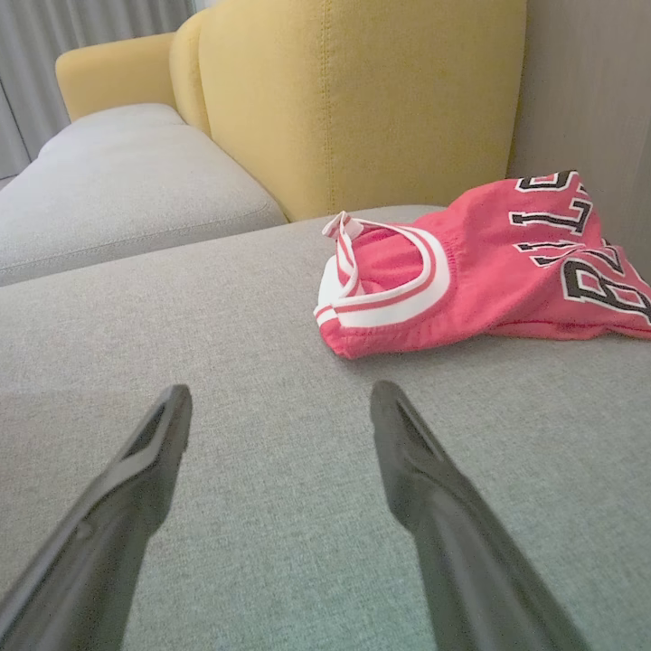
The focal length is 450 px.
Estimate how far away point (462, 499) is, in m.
0.072
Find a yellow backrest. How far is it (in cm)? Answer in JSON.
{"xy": [352, 93], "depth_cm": 55.0}
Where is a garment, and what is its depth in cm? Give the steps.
Position in the image: (504, 268)
Edges: (323, 271), (626, 257)
Span in pixels = sqrt((626 - 323)^2 + (271 - 257)^2) = 303 px
True span: about 19.4 cm
Distance = focal length * true span / span in pixels = 450 * 19.4 / 303 = 28.8 cm
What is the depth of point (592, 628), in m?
0.143
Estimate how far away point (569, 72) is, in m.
0.537
